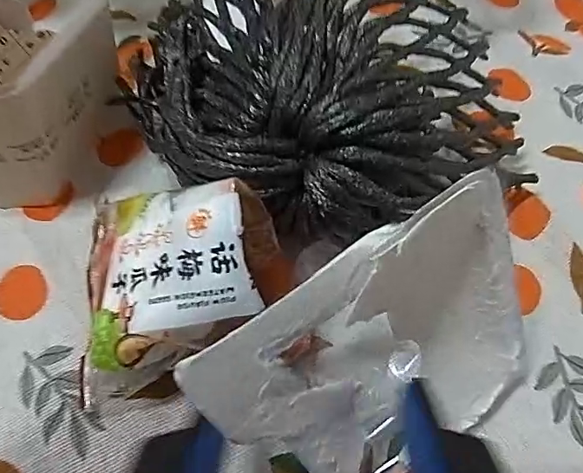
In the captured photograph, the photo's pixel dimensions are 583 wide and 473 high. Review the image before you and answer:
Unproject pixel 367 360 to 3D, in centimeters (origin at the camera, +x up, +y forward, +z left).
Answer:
(-2.7, 11.5, -1.7)

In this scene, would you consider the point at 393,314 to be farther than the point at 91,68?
No

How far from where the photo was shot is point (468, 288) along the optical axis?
0.377ft

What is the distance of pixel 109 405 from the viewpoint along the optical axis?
0.479 feet

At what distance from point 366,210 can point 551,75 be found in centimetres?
14.7

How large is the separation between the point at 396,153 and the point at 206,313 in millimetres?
68

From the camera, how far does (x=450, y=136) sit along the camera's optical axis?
0.15 meters

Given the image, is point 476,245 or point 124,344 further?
point 124,344

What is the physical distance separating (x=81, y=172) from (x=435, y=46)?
16.4cm

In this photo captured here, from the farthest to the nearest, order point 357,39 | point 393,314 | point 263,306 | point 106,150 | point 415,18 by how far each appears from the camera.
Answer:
point 415,18 > point 106,150 > point 357,39 > point 263,306 > point 393,314

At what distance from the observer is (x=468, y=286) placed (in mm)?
114

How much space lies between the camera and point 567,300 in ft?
0.54

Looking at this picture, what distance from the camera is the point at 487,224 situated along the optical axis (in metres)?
0.11

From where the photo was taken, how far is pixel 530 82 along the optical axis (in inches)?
8.65

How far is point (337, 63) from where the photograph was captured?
15.0cm

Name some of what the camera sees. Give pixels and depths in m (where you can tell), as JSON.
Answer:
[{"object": "dark woven basket", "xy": [324, 93], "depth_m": 0.146}, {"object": "crumpled silvery wrapper", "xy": [367, 327]}]

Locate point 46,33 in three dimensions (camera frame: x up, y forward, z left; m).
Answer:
(0.083, 0.188, 0.099)

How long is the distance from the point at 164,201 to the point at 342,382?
0.07 meters
